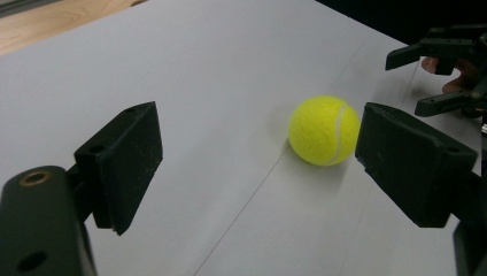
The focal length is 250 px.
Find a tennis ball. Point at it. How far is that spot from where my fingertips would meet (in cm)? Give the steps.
Where the fingertips would meet: at (254, 127), depth ~ 10.8 cm
Tennis ball: at (323, 123), depth ~ 21.0 cm
Forward = object depth - fingertip depth = 21.0 - 10.8 = 10.2 cm
Right of the fingertips ~ 6.3 cm
Down from the fingertips ~ -0.8 cm
Straight-line distance = sqrt(forward**2 + right**2 + down**2) = sqrt(10.2**2 + 6.3**2 + (-0.8)**2) = 12.0 cm
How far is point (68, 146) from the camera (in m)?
0.218
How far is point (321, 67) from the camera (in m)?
0.362
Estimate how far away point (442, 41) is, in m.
0.300
